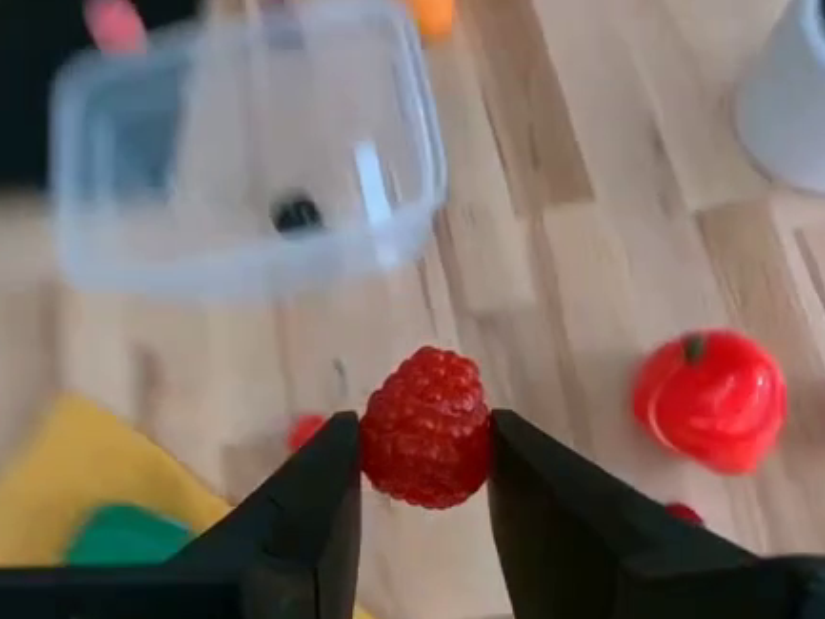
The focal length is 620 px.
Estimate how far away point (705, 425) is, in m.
0.250
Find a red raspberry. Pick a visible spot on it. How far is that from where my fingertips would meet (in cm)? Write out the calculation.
Where the fingertips would meet: pixel (430, 440), depth ≈ 10.9 cm
Red raspberry: pixel (422, 427), depth ≈ 10.0 cm
Ahead = object depth - fingertip depth = 10.0 - 10.9 = -0.9 cm
Right of the fingertips ≈ -0.2 cm
Down from the fingertips ≈ -0.4 cm
Total distance = √(ahead² + right² + down²) = √((-0.9)² + (-0.2)² + (-0.4)²) = 1.0 cm
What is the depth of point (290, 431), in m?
0.322
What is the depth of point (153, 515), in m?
0.289
